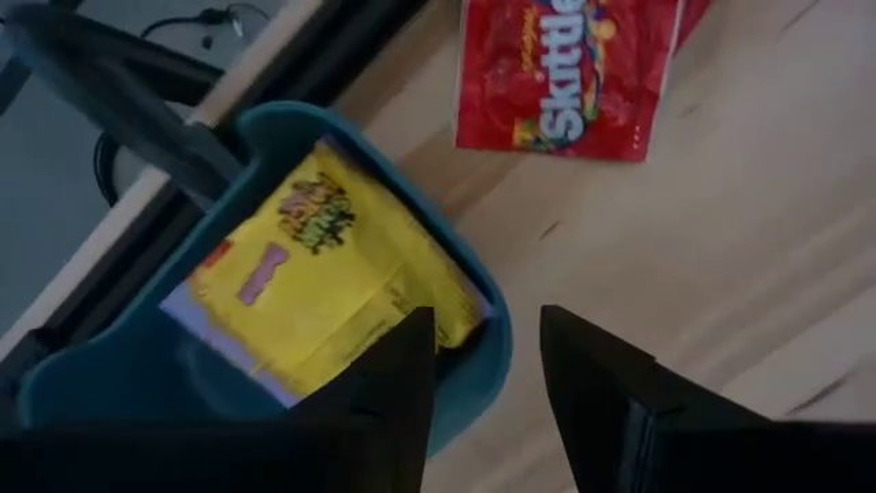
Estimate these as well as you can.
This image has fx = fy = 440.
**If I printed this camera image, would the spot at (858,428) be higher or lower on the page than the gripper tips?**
lower

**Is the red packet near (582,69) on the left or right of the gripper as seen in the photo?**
right

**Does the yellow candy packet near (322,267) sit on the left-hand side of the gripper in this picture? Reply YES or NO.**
YES

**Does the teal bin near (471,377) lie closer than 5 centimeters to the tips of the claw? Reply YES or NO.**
YES

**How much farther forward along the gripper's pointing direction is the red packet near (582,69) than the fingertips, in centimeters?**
6.3 centimeters

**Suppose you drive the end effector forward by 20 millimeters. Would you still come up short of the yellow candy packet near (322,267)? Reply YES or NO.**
YES

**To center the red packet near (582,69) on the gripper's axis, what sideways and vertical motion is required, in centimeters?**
3.7 centimeters right, 6.2 centimeters up

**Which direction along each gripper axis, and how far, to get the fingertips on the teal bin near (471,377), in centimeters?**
0.1 centimeters left, 2.6 centimeters down, 1.6 centimeters forward

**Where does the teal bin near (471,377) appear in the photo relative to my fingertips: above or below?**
below

